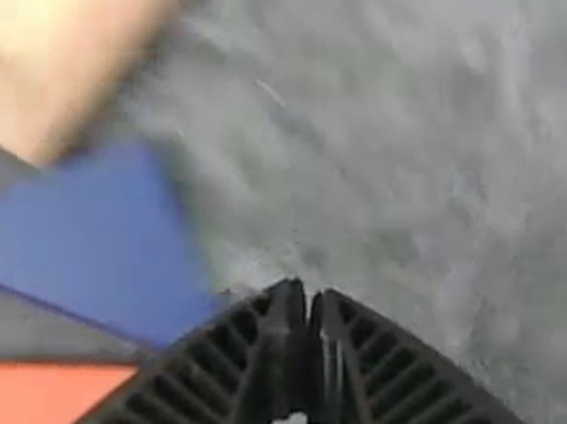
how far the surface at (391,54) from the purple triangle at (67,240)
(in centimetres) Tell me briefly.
7.7 cm
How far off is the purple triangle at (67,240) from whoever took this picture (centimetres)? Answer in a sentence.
I'd estimate 17.0 cm.
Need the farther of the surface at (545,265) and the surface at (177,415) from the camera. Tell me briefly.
Farther: the surface at (545,265)
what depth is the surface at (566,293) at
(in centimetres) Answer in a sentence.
It's 18.6 cm away.
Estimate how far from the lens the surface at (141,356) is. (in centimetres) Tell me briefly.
Roughly 17.6 cm.
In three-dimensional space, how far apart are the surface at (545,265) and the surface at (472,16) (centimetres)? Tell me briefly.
Just about 5.7 cm.
